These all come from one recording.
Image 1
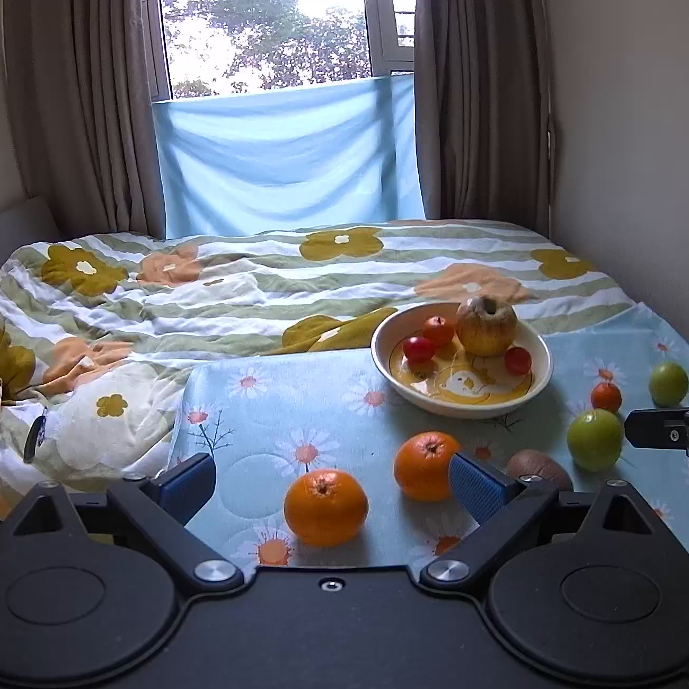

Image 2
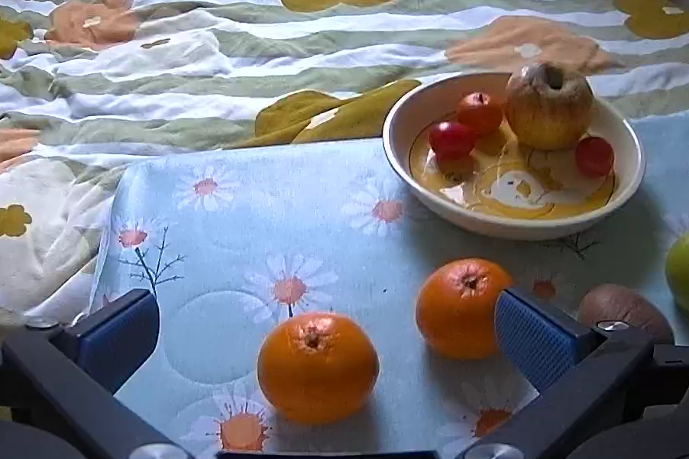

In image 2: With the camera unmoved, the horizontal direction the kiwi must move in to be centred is left.
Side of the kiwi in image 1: right.
